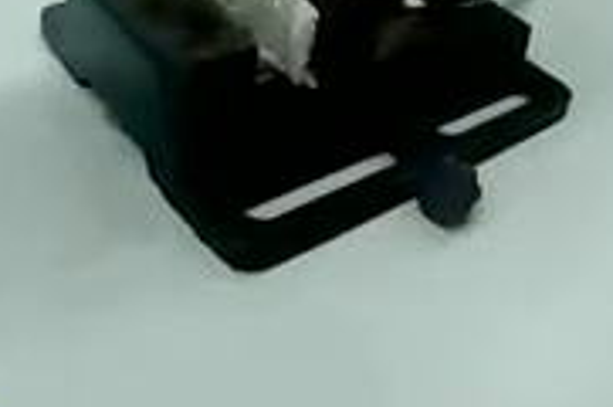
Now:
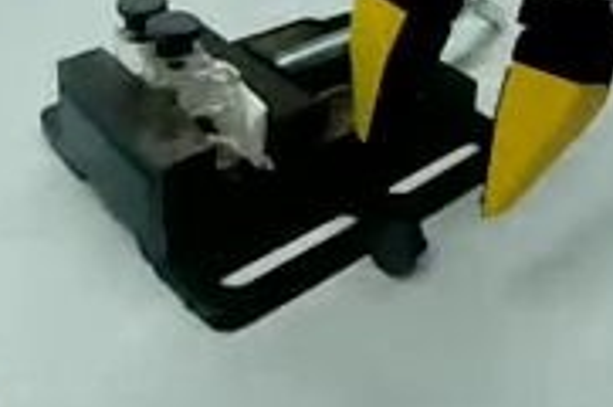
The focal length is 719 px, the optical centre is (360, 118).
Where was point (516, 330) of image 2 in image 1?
[575, 297]
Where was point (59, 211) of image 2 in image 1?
[59, 121]
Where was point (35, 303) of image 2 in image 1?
[19, 219]
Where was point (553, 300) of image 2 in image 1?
[612, 267]
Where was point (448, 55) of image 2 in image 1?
out of view
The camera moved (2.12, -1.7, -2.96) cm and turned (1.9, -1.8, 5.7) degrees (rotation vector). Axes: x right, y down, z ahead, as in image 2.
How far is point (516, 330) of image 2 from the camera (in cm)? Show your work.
In image 1: (575, 297)
Lens distortion: too large to triangulate
Depth: about 21.3 cm
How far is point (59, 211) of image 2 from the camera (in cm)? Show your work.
In image 1: (59, 121)
Lens distortion: too large to triangulate
Depth: about 23.8 cm
